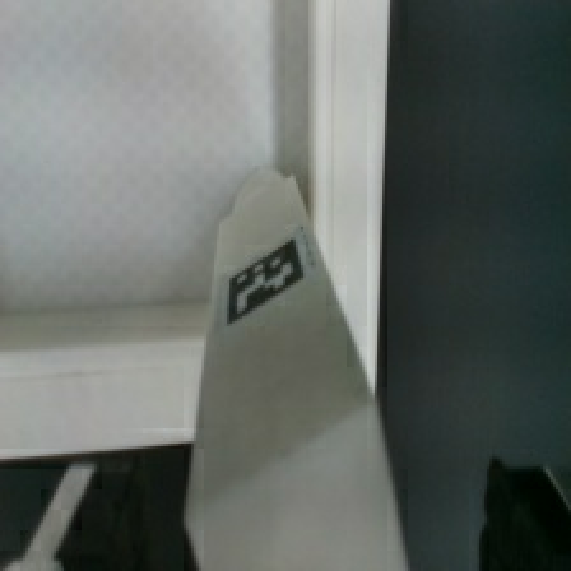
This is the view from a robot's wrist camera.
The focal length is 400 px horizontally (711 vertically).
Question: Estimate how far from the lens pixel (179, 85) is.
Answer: The depth is 173 mm.

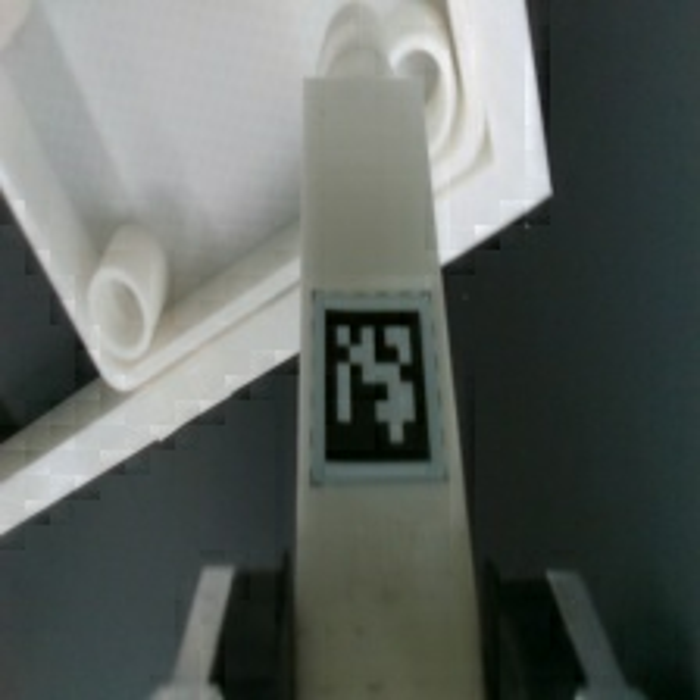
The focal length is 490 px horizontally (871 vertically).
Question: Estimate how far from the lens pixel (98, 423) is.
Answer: The depth is 290 mm.

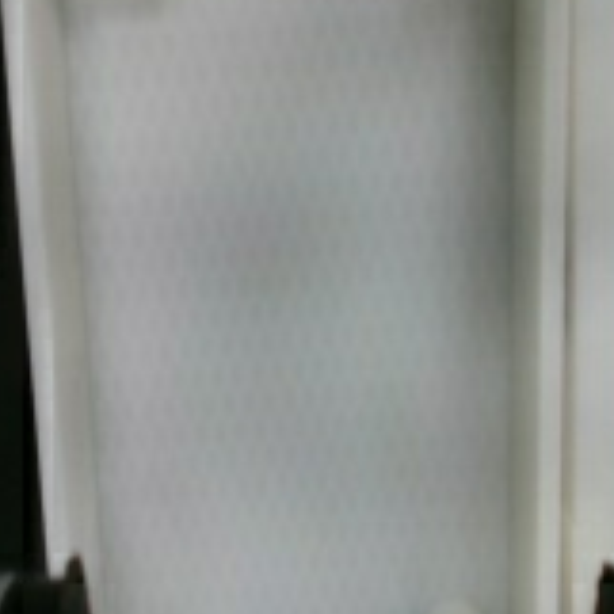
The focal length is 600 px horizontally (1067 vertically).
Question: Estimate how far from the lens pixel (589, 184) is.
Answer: The depth is 168 mm.

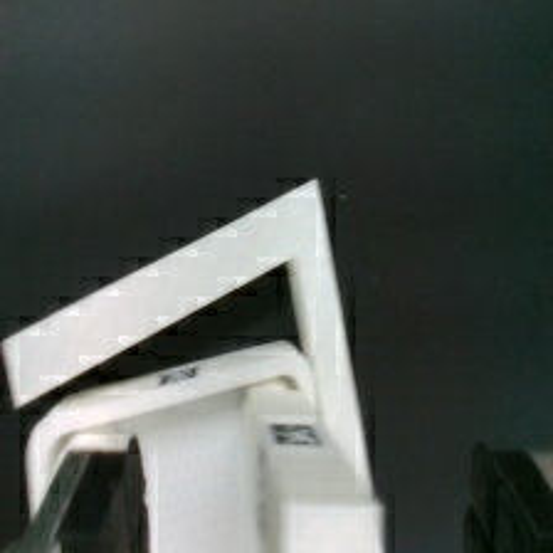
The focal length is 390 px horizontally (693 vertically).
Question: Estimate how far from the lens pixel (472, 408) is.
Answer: The depth is 270 mm.

